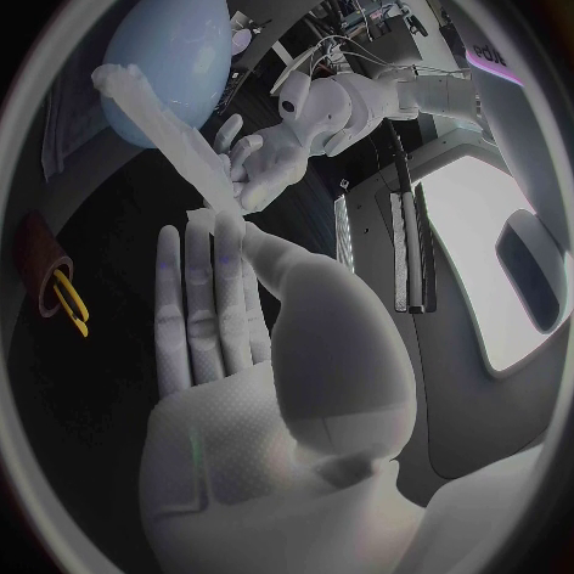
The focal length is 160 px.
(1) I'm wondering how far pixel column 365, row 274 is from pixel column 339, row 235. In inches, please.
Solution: about 28.0 inches
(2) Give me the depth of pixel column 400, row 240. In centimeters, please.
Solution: about 48.5 centimeters
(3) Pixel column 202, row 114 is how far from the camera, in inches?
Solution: about 5.8 inches
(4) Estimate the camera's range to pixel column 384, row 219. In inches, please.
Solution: about 72.4 inches
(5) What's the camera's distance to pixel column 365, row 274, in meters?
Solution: about 1.735 meters
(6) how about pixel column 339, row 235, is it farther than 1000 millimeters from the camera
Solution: yes
